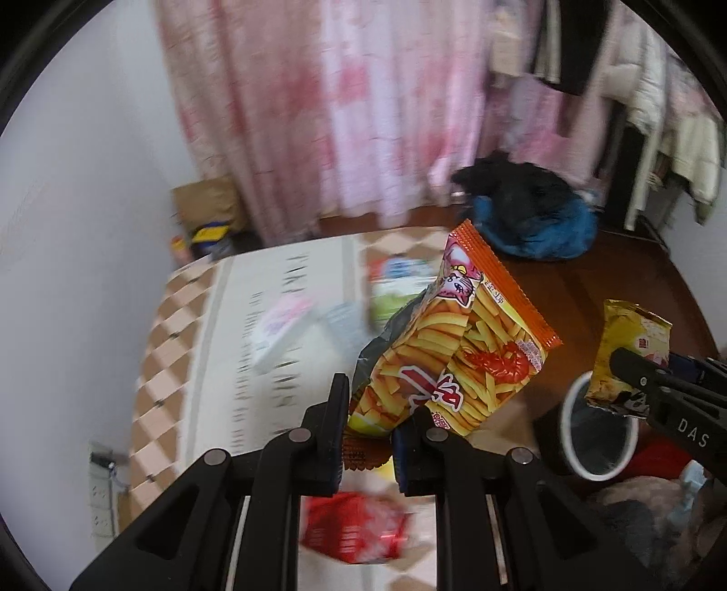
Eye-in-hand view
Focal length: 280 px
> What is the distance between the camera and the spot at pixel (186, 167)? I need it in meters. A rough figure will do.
The depth is 0.84m.
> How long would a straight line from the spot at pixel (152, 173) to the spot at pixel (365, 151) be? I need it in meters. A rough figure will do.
Around 0.83m, point to point.
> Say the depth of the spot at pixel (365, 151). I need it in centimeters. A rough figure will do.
Looks like 91cm.
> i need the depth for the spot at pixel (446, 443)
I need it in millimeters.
73mm from the camera.
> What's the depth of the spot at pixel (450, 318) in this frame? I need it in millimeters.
Around 84mm.
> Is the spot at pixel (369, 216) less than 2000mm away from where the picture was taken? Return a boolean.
true
